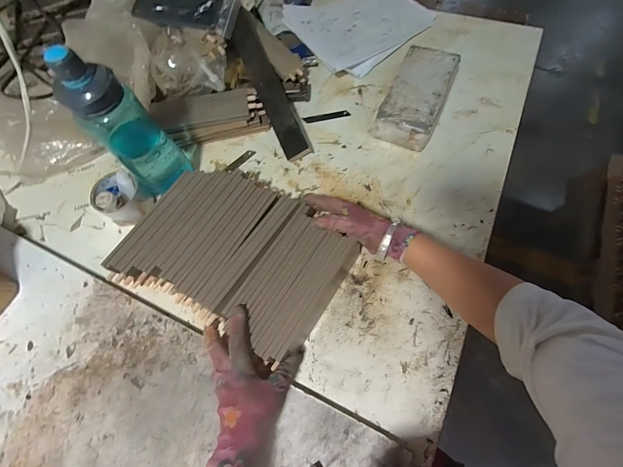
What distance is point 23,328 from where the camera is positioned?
1.500ft

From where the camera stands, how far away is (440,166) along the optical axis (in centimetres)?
53.9

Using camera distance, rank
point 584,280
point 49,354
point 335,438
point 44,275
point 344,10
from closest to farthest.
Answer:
1. point 335,438
2. point 49,354
3. point 44,275
4. point 344,10
5. point 584,280

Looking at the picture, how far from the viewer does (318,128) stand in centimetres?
59.1

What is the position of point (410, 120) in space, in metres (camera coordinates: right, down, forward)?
(0.178, -0.201, 0.504)

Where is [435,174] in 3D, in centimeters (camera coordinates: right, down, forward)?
(23.4, -11.1, 53.3)

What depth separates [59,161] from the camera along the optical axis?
0.567 m

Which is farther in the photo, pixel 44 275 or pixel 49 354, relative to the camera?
pixel 44 275

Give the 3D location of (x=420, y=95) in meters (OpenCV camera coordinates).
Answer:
(0.203, -0.258, 0.527)

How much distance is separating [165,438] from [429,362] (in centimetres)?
38.7

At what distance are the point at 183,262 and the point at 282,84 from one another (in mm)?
423

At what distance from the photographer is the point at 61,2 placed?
2.107 feet

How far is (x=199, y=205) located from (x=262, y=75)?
31.6 centimetres

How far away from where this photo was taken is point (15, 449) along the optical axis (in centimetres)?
40.2

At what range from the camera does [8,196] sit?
56.7cm

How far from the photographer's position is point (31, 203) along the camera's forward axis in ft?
1.849

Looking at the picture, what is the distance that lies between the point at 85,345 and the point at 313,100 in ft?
2.025

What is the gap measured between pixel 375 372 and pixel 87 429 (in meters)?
0.420

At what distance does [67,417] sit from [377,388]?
1.485 feet

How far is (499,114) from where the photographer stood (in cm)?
58.3

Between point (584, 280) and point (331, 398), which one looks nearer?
point (331, 398)

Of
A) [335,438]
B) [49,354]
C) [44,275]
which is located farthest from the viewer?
[44,275]

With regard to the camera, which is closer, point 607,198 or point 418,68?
point 418,68
